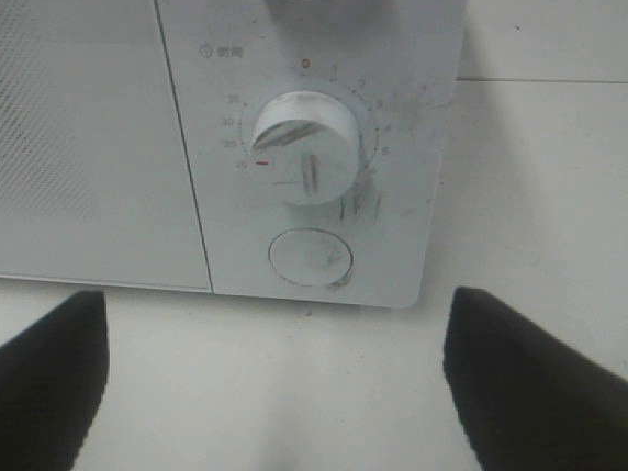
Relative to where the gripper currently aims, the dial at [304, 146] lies 0.01m right and 0.02m up.
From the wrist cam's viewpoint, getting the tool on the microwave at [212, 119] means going up.
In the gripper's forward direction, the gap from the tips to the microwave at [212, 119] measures 0.09m.
